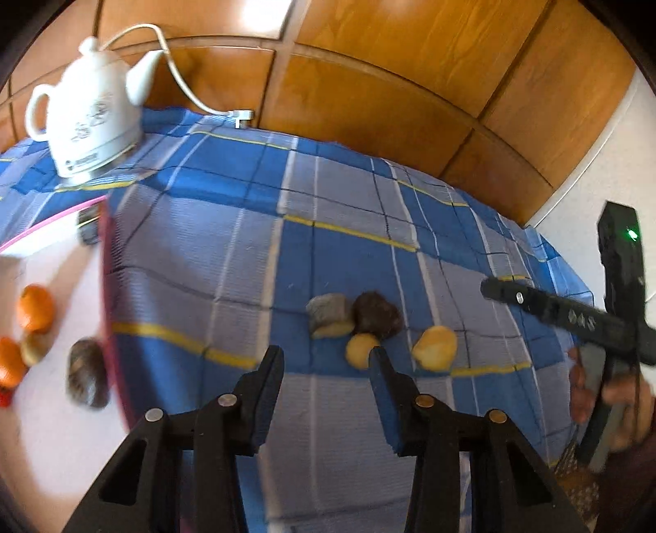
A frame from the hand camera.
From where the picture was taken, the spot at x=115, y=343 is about 11.9 centimeters away.
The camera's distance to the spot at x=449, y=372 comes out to 21.6 centimeters.
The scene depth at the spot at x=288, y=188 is 28.1 centimeters.
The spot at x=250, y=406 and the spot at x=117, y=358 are 11.6 centimeters apart.
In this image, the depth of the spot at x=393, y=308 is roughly 20.9 centimeters.
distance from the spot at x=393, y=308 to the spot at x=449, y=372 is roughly 9.1 centimeters
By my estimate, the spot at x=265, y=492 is 11.6 centimeters from the camera.
